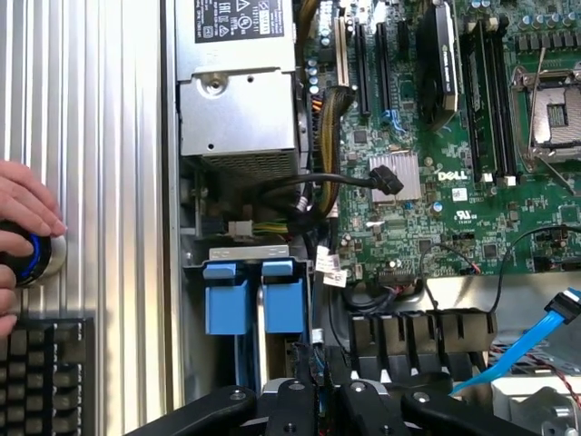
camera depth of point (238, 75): 20 centimeters.
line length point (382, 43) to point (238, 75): 20 centimeters.
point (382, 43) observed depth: 34 centimeters.
